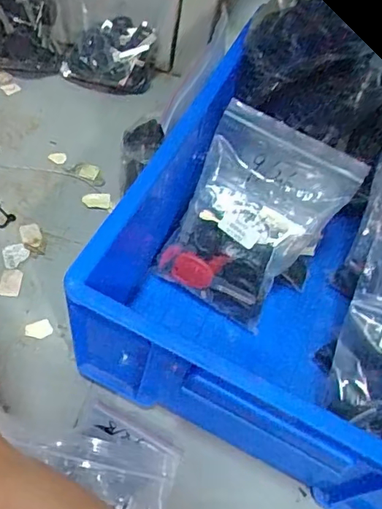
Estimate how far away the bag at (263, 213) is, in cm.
44.8
